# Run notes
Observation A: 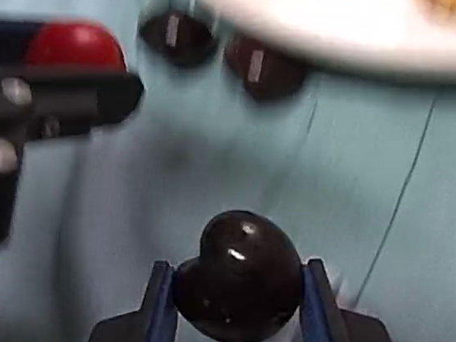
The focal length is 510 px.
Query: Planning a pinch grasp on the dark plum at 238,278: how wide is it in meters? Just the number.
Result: 0.026
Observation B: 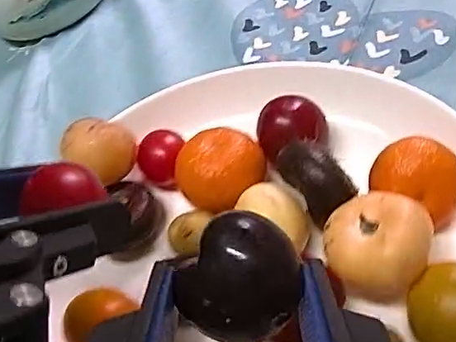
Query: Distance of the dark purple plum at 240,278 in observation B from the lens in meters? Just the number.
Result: 0.107
